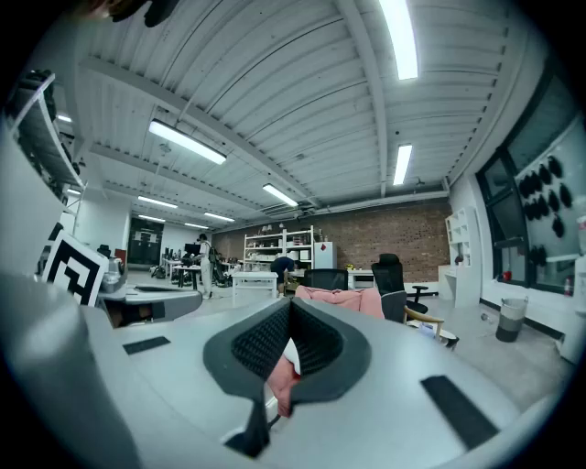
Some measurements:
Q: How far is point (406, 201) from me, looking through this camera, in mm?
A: The depth is 2949 millimeters.
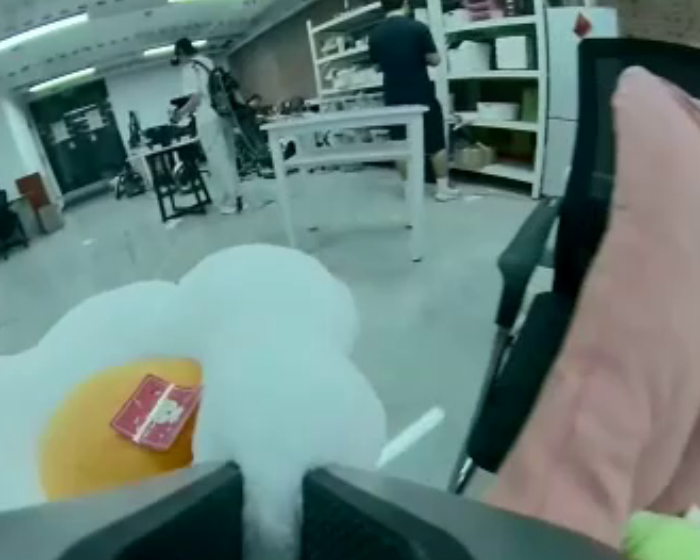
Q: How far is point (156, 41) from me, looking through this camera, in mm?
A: The depth is 4605 millimeters.
